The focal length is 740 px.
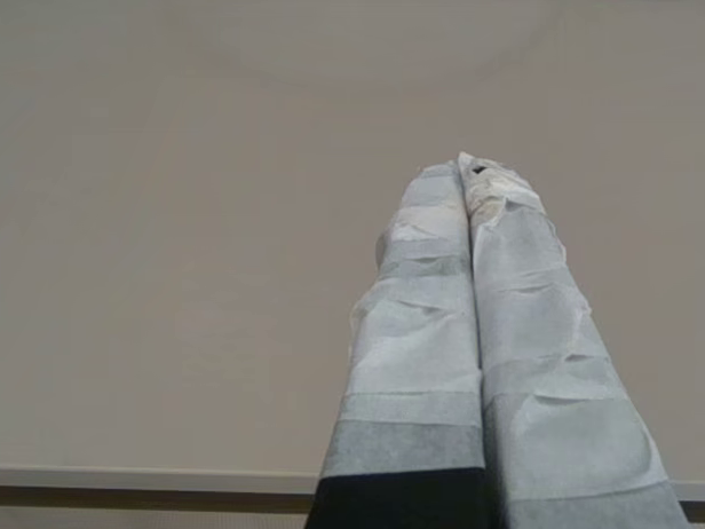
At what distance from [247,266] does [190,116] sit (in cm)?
8.0

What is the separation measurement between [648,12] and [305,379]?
24.1 centimetres

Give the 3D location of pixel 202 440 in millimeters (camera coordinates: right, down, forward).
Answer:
(-42, 50, 218)

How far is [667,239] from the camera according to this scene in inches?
9.98

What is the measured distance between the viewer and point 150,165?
283 mm

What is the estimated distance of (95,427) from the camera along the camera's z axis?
0.22 metres

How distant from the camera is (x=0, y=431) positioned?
0.730 ft

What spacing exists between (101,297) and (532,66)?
0.20m

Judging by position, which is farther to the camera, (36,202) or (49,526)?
(36,202)

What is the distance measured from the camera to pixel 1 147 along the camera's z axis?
29.1 cm

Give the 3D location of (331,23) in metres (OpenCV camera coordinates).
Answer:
(-0.009, -0.110, 0.332)

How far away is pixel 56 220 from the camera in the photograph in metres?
0.27

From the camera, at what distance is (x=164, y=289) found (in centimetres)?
25.0

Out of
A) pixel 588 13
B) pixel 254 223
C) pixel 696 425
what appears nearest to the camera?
pixel 696 425

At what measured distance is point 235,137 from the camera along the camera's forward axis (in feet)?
0.95

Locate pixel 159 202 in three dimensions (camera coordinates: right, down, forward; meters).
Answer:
(-0.069, -0.023, 0.272)

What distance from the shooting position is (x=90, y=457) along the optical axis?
0.709ft

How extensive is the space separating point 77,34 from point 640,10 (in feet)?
0.85

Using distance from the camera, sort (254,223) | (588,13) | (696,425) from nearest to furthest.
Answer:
(696,425) < (254,223) < (588,13)

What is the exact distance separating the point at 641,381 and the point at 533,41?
16.9 cm

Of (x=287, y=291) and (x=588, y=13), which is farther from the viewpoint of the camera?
(x=588, y=13)

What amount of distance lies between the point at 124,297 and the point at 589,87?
202 millimetres
